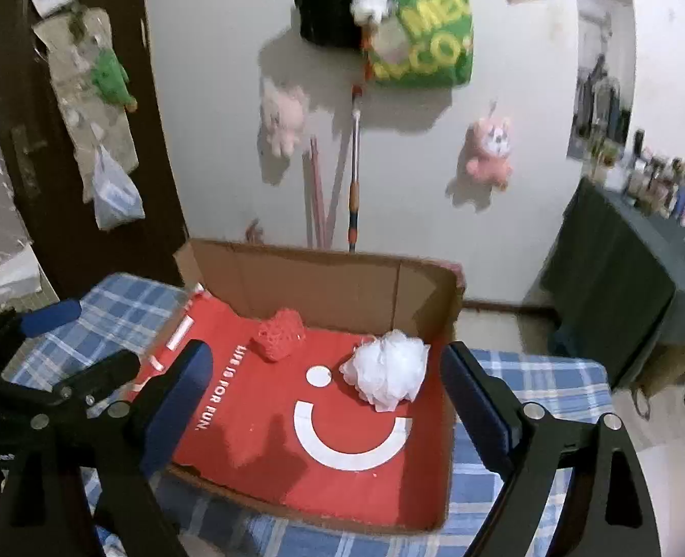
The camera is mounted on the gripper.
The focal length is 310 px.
Prompt: Depth estimate for the point at x=317, y=522, please. Tell me briefly.
Response: Estimated at 8.5 in.

Prompt: How far is the point at x=328, y=12 from where the picture was taken? Answer in a sentence.
Response: I'd estimate 25.7 in.

Prompt: Estimate the real-world distance between the point at x=579, y=305 and the point at x=317, y=522. Answer in a sentence.
Response: That's roughly 43.9 in.

Prompt: What's the additional depth of the point at x=579, y=305 compared with the point at x=177, y=486? Answer in a sentence.
Response: The point at x=579, y=305 sits 25.3 in further back.

Prompt: Give the depth of the point at x=128, y=306 relative to the camera. Tell me briefly.
Response: Estimated at 19.1 in.

Prompt: Is the point at x=302, y=242 more remote from the camera than the point at x=122, y=242?
Response: yes

Prompt: How far is the point at x=328, y=12 located from the point at x=122, y=242? Tell me briefly.
Response: Best guess: 46.3 in.

Prompt: Measure how far the point at x=177, y=486 and the point at x=302, y=242 are from each other. Answer in a sentence.
Response: It comes to 49.6 in.

